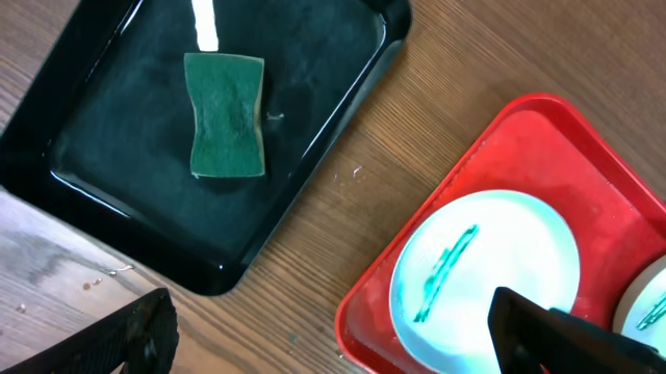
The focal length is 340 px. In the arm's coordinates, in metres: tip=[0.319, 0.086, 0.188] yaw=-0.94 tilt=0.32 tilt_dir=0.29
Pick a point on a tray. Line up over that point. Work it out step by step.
Tray: pixel (539, 154)
Going straight down, the gripper lands at: (306, 191)
Gap right in the picture ≈ 0.215 m
Gap up in the picture ≈ 0.034 m
Picture right, in the arm's axes = (cos(yaw), sin(yaw)) = (cos(-0.94), sin(-0.94)) = (0.590, -0.808)
Picture up, in the arm's axes = (-sin(yaw), cos(yaw)) = (0.808, 0.590)
Move = gap right × picture right + gap up × picture up = 0.215 × (0.590, -0.808) + 0.034 × (0.808, 0.590) = (0.154, -0.154) m
New position = tip + move = (0.319, 0.086) + (0.154, -0.154) = (0.473, -0.068) m
Distance to move = √(0.154² + (-0.154)²) = 0.218 m
Already lined up (within 0.02 m)? 0.218 ≥ 0.02, so no
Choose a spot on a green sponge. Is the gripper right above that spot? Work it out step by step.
Green sponge: pixel (223, 76)
Going straight down, the gripper lands at: (306, 191)
Gap right in the picture ≈ -0.060 m
Gap up in the picture ≈ 0.089 m
Picture right, in the arm's axes = (cos(yaw), sin(yaw)) = (cos(-0.94), sin(-0.94)) = (0.590, -0.808)
Picture up, in the arm's axes = (-sin(yaw), cos(yaw)) = (0.808, 0.590)
Move = gap right × picture right + gap up × picture up = -0.060 × (0.590, -0.808) + 0.089 × (0.808, 0.590) = (0.037, 0.101) m
New position = tip + move = (0.319, 0.086) + (0.037, 0.101) = (0.356, 0.187) m
Distance to move = √(0.037² + 0.101²) = 0.108 m
Lined up (within 0.02 m)? 0.108 ≥ 0.02, so no
